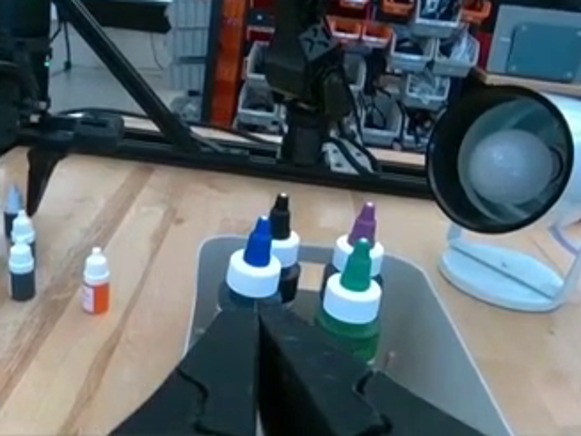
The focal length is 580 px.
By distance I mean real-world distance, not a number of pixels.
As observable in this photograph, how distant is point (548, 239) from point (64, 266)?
49.8 cm

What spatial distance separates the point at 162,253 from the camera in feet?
1.635

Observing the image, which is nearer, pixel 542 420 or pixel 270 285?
pixel 270 285

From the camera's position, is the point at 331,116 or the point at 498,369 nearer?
the point at 498,369

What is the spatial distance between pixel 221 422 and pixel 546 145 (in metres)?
0.451

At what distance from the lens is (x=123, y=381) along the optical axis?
13.56 inches

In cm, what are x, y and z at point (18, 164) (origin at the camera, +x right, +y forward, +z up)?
(-31.3, 62.2, 6.2)

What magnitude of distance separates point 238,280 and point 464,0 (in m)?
2.069

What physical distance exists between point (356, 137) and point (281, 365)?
0.678 metres

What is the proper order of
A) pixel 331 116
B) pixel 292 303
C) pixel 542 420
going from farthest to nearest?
1. pixel 331 116
2. pixel 542 420
3. pixel 292 303

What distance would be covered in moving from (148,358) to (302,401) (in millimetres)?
319

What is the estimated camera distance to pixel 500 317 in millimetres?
493

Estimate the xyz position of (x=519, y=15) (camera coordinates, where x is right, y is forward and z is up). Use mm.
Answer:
(772, 2124, 697)

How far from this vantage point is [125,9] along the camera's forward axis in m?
3.420

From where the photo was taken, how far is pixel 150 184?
633 mm

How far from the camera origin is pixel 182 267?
1.581 ft

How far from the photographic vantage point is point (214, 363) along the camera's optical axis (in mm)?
75

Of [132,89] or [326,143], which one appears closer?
[132,89]

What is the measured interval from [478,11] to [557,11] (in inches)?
10.12

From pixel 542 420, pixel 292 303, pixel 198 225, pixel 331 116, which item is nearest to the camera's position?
pixel 292 303

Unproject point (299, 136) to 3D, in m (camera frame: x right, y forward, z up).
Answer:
(0.007, 0.690, 0.096)

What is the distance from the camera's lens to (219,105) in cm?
263.3

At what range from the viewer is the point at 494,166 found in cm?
48.0
